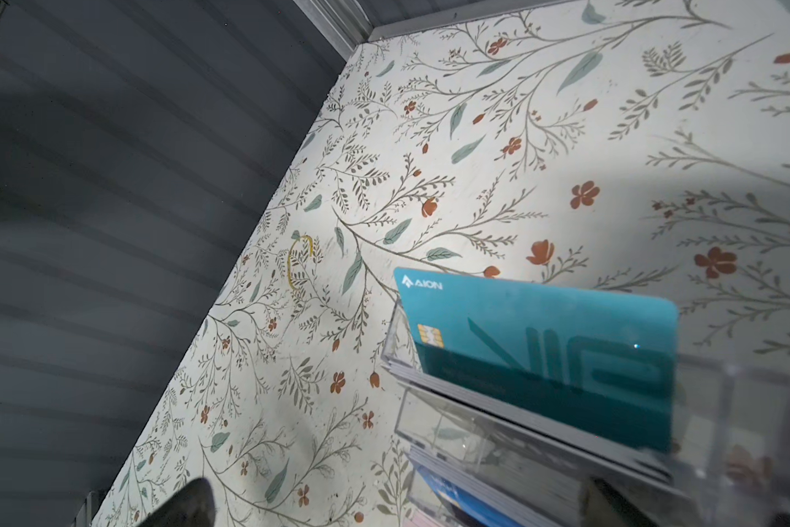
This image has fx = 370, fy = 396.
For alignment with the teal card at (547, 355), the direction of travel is right.
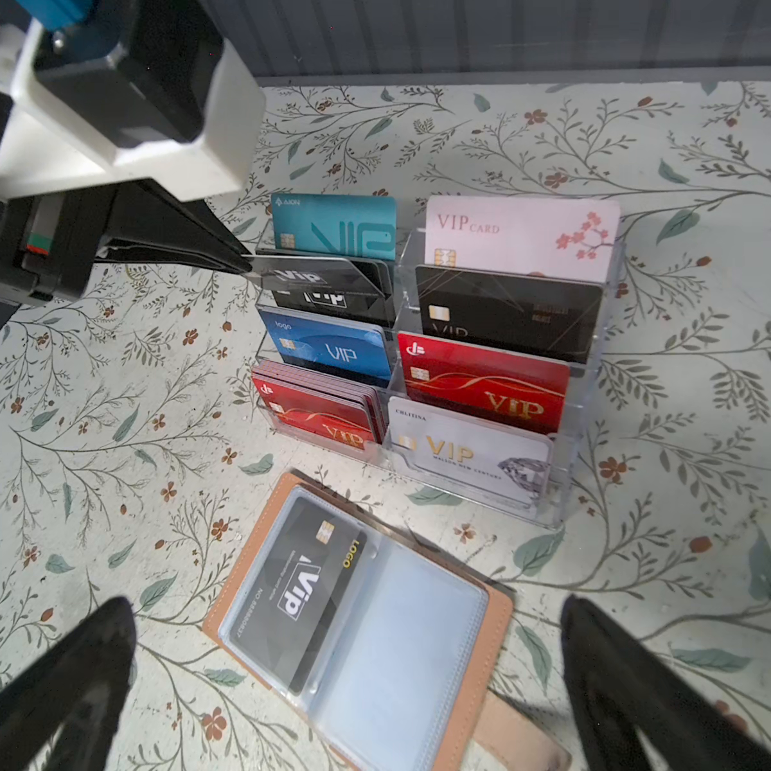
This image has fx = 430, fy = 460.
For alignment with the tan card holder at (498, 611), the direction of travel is right.
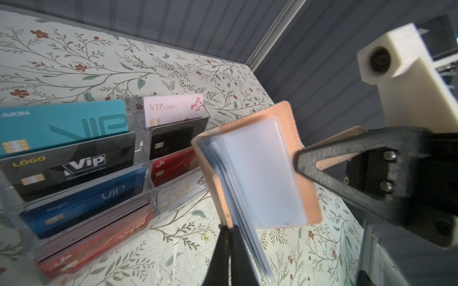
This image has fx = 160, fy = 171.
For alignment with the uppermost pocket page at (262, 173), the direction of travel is right.
